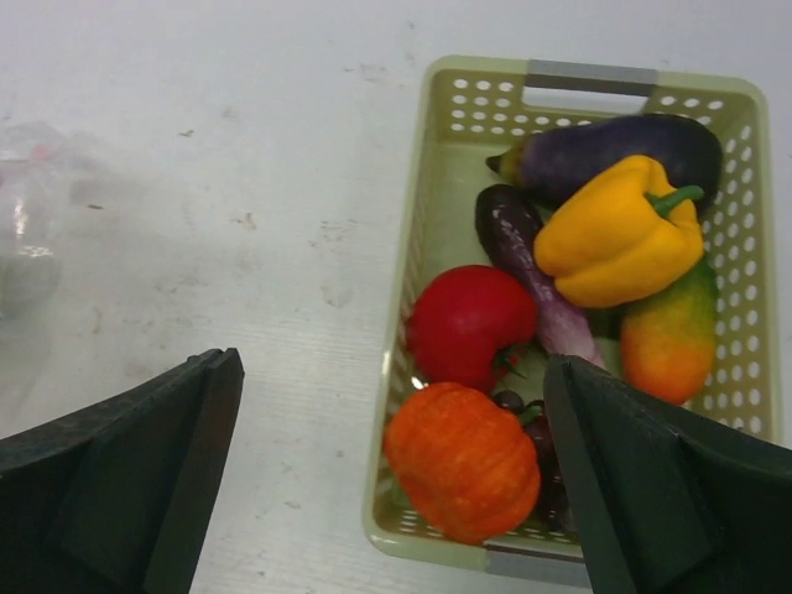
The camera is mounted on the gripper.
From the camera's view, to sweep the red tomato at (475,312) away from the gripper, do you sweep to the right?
Yes.
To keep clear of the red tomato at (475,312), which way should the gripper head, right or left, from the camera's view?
Left.
